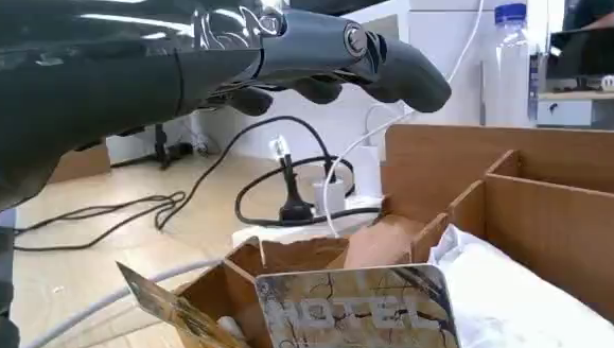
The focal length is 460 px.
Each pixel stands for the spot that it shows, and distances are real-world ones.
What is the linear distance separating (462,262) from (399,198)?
113mm

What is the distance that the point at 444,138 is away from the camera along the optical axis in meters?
0.246

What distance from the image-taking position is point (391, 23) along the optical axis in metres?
0.492

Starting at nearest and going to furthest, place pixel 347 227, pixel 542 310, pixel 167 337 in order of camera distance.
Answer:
pixel 542 310
pixel 167 337
pixel 347 227

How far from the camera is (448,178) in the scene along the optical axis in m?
0.248

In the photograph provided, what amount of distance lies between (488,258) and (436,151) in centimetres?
9.1

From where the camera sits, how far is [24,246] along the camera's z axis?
642 millimetres

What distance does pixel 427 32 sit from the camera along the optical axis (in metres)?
0.470

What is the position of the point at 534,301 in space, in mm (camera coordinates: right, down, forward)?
(75, 42, 144)

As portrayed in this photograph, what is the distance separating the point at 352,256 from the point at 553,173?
122 millimetres

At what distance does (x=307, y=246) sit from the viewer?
27.5cm

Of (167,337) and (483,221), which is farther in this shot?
(167,337)

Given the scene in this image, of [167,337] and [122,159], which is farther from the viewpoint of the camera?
[122,159]

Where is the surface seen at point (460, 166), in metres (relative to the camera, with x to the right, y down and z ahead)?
(0.082, -0.004, 0.240)

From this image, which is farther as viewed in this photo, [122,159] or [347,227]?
[122,159]

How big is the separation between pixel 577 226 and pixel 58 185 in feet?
4.089

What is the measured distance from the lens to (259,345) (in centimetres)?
22.3

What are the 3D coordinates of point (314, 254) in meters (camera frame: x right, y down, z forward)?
(0.005, 0.049, 0.277)

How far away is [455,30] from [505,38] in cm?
5.2

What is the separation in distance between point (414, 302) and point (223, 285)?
16.4cm

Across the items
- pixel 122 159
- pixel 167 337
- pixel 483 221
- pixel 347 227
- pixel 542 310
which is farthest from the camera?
pixel 122 159

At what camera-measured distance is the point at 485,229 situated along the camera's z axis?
0.201 metres

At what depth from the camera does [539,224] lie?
0.586ft
